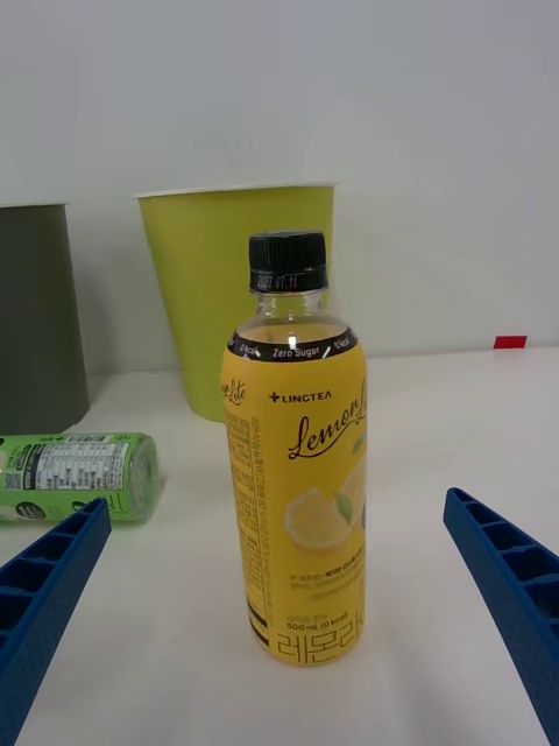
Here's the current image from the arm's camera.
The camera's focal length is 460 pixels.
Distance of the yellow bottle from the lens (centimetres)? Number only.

18.1

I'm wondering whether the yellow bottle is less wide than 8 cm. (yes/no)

yes

